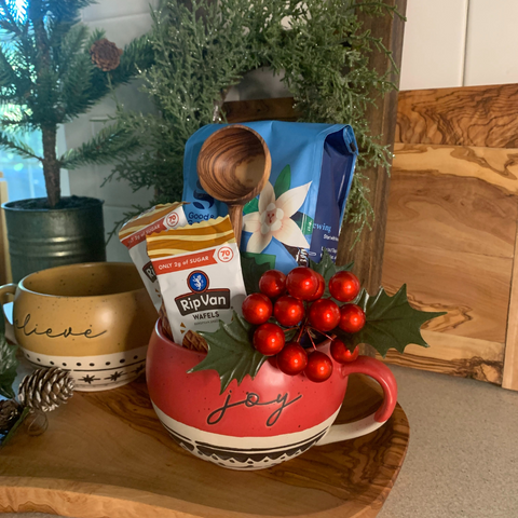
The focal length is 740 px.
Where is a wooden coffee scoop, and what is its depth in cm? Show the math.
Location: (234, 168)
Edge pixels: (234, 124), (237, 245)
Size in the image = sqrt((237 - 234)**2 + (245 - 124)**2) = 121 px
True size ~ 8.4 cm
Depth = focal length * true size / size in the image = 740 * 8.4 / 121 = 51.4 cm
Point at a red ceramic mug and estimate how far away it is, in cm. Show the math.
Location: (254, 407)
Edge pixels: (152, 400), (390, 416)
Size in the image = sqrt((390 - 152)**2 + (416 - 400)**2) = 239 px
True size ~ 14.2 cm
Depth = focal length * true size / size in the image = 740 * 14.2 / 239 = 44.0 cm
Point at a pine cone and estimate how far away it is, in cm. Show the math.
Location: (45, 389)
Edge pixels: (18, 397), (72, 381)
Size in the image = sqrt((72 - 18)**2 + (397 - 381)**2) = 56 px
True size ~ 3.8 cm
Depth = focal length * true size / size in the image = 740 * 3.8 / 56 = 50.2 cm
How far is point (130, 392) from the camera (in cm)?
55.4
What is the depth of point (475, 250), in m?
0.652
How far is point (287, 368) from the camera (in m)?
0.422
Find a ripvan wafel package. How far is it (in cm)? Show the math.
Location: (198, 275)
Edge pixels: (194, 223), (202, 330)
Size in the image = sqrt((202 - 194)**2 + (330 - 223)**2) = 107 px
True size ~ 6.6 cm
Depth = focal length * true size / size in the image = 740 * 6.6 / 107 = 45.6 cm
